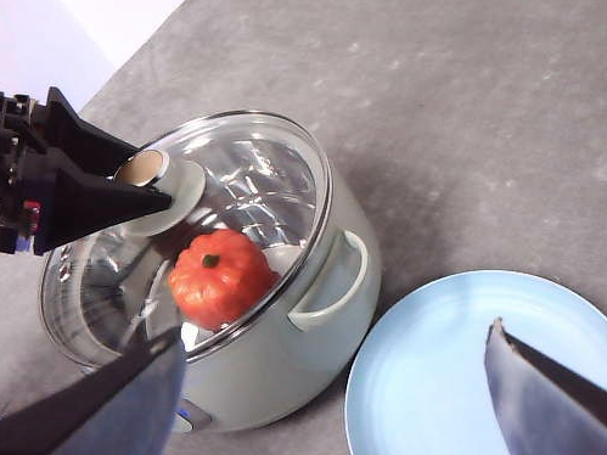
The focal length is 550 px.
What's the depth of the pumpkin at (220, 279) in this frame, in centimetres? 41.2 centimetres.
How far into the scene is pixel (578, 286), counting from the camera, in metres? 0.407 metres.
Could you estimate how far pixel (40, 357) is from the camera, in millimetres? 603 millimetres.
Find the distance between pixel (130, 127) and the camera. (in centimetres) 81.8 centimetres.
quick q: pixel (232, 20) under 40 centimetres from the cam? No.
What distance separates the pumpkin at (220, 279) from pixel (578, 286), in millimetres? 271 millimetres.
